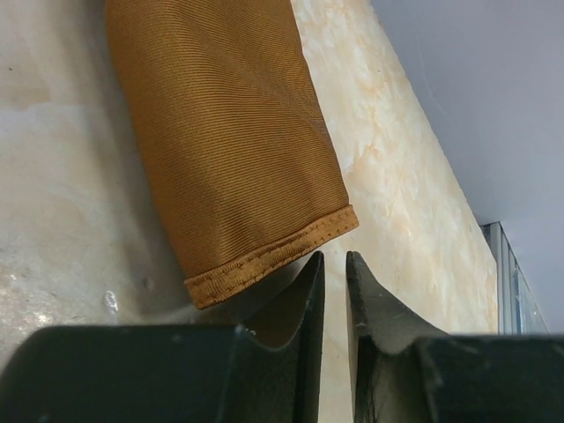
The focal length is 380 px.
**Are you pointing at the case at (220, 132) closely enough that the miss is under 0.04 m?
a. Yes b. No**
b. No

